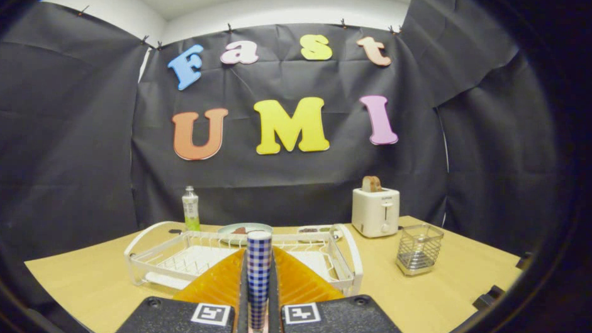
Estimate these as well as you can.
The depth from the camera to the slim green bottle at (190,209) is 25.1in.
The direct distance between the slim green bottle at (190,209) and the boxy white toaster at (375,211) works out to 24.9in.
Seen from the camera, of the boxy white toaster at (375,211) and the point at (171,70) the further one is the point at (171,70).
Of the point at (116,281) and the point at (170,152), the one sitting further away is the point at (170,152).
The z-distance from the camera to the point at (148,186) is 34.8in.
